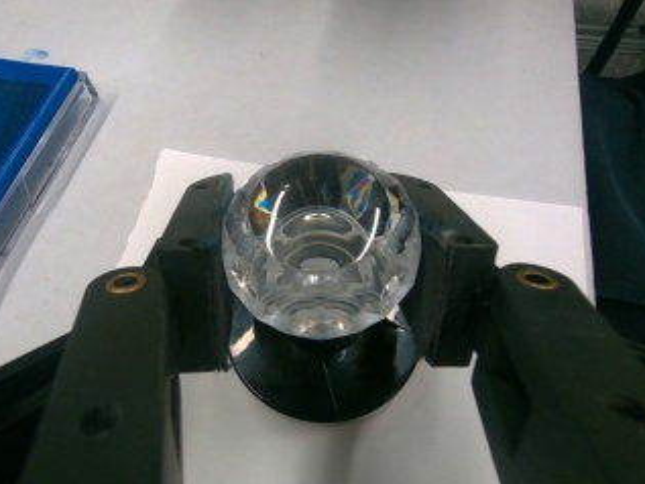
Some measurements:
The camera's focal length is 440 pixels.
> Work out how far pixel column 348, row 365 is from the camera's viewpoint. [millimeters] A rough figure will do. Leave out the unit.
102
> Work out how far the stamp at column 324, row 373 is from the camera's viewpoint. [millimeters] A rough figure will do. Leave out the unit.
101
> Work out how far pixel column 621, row 426 is from the camera's viewpoint. [millimeters] A rough figure will do. Leave out the unit.
53
> Work out how far pixel column 430, row 387 is from the camera's viewpoint. [millimeters] A rough figure will do. Leave out the unit.
124
> Work out how far pixel column 580, row 348 is from the camera's viewpoint. [millimeters] A rough figure will do. Leave out the unit.
65
> Work out how far pixel column 324, row 110 is from the camera's viewpoint. [millimeters] A rough figure will do. Leave out the unit.
171
> Give me the depth of pixel column 21, row 182. [millimeters] A rough figure will do. Leave out the unit.
143
